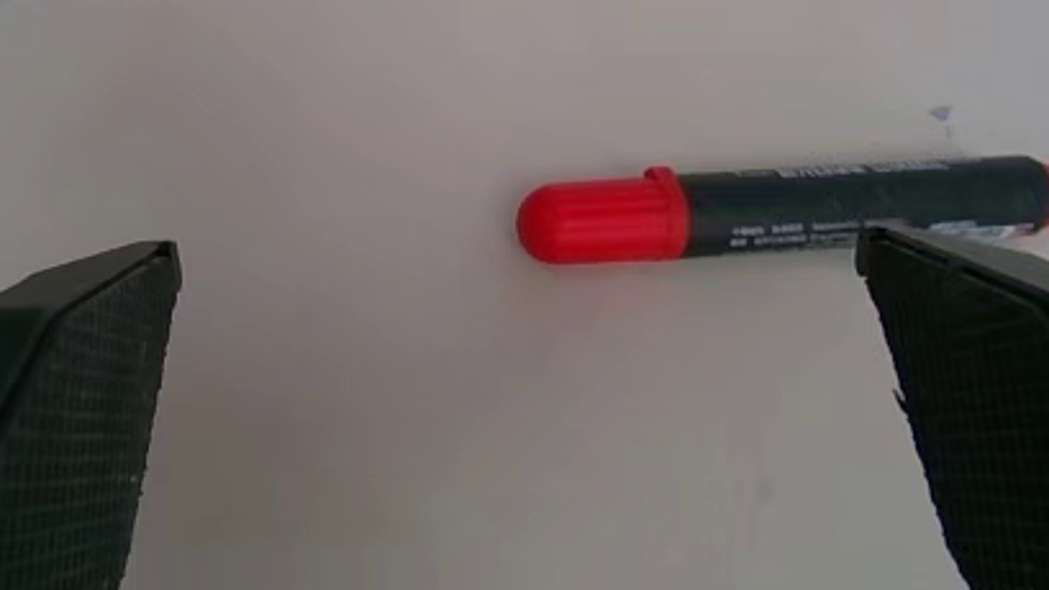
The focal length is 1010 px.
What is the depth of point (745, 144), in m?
0.231
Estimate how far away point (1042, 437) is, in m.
0.073
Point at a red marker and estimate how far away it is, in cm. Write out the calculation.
Location: (791, 201)
Edges: (788, 171), (794, 250)
Apparent size = sqrt((794 - 788)^2 + (250 - 171)^2) = 79 px
Actual size: about 1.7 cm
Distance from the camera = focal length * actual size / apparent size = 1010 * 1.7 / 79 = 21.7 cm
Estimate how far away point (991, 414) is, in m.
0.079
